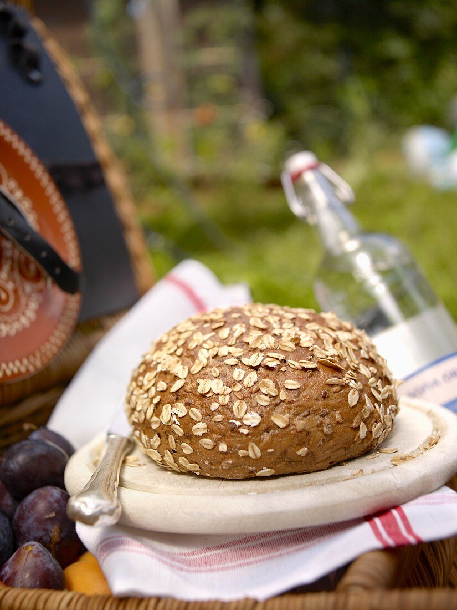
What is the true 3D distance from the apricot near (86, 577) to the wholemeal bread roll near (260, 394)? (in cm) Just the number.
15.6

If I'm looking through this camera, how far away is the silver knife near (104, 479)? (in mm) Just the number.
528

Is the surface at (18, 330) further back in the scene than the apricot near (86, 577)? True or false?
true

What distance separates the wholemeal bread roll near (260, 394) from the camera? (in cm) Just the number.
55.0

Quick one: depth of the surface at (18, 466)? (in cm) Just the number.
59.2

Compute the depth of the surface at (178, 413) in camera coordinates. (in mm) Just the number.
560

